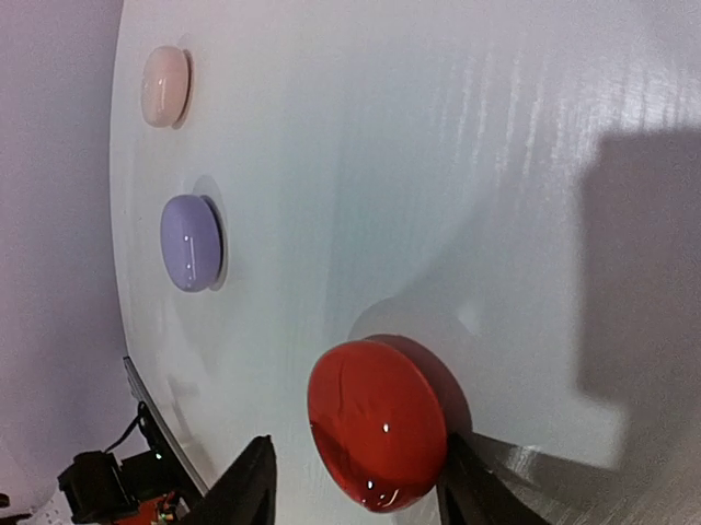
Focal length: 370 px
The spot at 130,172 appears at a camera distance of 11.8 inches.
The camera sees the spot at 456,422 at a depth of 3.7 inches.
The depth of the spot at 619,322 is 2.4 inches.
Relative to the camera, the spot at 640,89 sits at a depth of 2.0 inches.
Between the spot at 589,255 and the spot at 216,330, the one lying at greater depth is the spot at 216,330.
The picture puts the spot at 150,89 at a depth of 6.8 inches.
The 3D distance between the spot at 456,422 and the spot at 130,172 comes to 13.2 inches.
